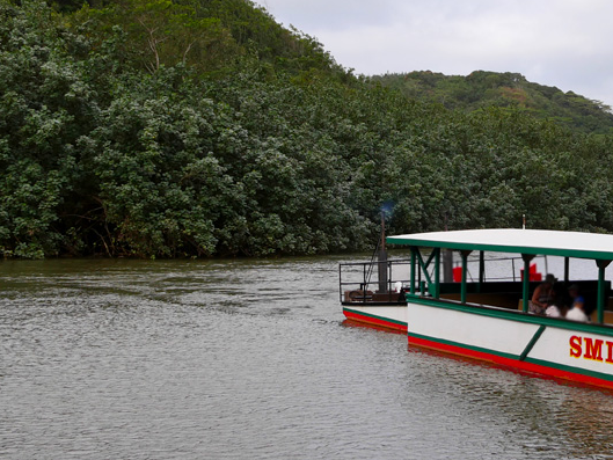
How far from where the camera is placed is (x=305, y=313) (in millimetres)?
31011

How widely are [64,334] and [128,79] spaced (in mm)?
38801

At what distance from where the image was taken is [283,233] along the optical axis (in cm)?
5754

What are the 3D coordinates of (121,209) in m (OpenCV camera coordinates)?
(-9.50, -1.07, 53.12)

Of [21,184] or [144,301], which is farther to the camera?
[21,184]

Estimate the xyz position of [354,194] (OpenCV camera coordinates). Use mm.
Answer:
(3095, -2280, 62826)

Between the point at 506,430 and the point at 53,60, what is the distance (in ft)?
152

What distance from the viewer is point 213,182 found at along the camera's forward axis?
179 ft

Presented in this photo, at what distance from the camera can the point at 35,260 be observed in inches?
2043

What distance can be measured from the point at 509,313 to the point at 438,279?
10.7ft

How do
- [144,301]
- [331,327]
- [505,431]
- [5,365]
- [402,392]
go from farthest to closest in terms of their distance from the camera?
[144,301], [331,327], [5,365], [402,392], [505,431]

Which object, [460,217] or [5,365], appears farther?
[460,217]

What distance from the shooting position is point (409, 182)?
218ft

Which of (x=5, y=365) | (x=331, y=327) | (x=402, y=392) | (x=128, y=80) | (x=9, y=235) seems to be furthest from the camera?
(x=128, y=80)

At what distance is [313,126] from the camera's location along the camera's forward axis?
220ft

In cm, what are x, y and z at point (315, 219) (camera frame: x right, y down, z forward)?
(65, -63, 6047)

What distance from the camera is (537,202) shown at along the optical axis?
75.1 m

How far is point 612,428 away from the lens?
14.8 meters

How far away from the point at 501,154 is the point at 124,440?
6406 centimetres

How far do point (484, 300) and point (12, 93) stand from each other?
3737 centimetres

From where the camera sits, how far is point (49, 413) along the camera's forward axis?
56.0ft

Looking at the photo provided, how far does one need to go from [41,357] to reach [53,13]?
54.1 meters

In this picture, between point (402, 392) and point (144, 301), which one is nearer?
point (402, 392)
